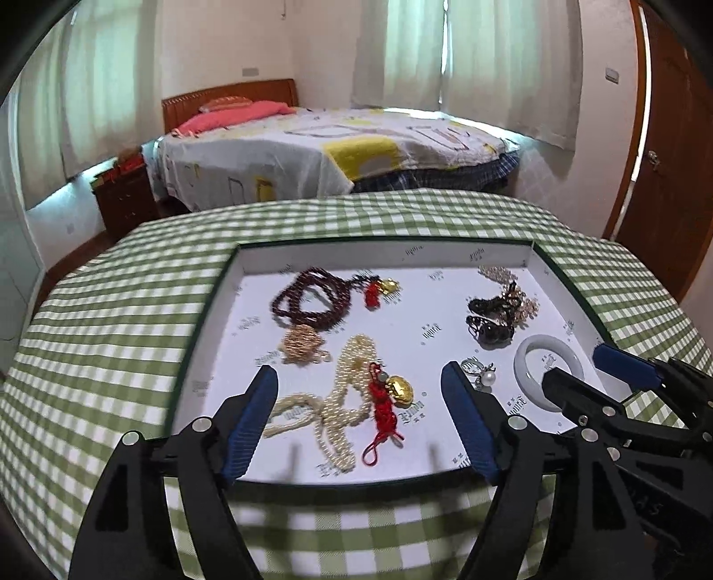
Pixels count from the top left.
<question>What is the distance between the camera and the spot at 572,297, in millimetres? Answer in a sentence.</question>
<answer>The depth of the spot at 572,297 is 213 millimetres.</answer>
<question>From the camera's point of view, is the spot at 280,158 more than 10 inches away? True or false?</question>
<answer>true</answer>
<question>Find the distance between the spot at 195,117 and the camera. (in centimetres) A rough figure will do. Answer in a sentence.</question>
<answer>The spot at 195,117 has a depth from the camera of 147 centimetres.</answer>
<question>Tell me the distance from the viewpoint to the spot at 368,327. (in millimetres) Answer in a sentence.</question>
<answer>Relative to the camera, the spot at 368,327 sits at a depth of 218 millimetres.</answer>
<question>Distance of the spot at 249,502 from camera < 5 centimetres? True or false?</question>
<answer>false</answer>
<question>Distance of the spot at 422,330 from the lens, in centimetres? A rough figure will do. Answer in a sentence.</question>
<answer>In this image, the depth of the spot at 422,330 is roughly 22 centimetres.</answer>
